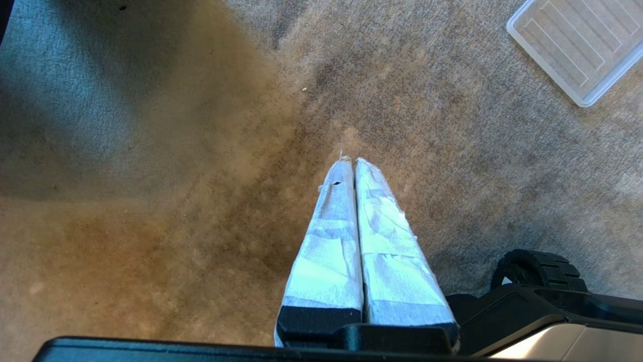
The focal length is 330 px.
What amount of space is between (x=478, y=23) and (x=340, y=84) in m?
0.226

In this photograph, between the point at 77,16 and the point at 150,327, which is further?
the point at 150,327

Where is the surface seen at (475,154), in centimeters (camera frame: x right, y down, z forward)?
(24.5, -5.0, 51.7)

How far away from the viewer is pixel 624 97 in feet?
1.648

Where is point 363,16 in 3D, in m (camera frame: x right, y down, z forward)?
(0.061, -0.253, 0.482)

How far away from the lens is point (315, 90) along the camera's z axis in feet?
1.640

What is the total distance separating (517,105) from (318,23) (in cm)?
33.3

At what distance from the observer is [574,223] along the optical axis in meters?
0.537

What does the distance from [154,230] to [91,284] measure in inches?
6.04

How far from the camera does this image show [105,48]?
0.488m

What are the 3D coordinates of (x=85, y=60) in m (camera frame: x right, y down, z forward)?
(-0.362, -0.192, 0.491)

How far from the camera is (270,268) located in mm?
549

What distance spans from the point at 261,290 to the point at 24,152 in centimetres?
44.3

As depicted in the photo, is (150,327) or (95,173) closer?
(95,173)

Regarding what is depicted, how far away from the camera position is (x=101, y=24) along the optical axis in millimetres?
482

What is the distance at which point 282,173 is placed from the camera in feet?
1.712

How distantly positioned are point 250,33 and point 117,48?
0.668 feet

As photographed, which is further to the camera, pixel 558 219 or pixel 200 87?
pixel 558 219

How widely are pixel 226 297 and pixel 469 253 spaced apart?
42.2 centimetres

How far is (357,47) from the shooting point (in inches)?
19.26

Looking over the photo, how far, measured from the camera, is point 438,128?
510mm
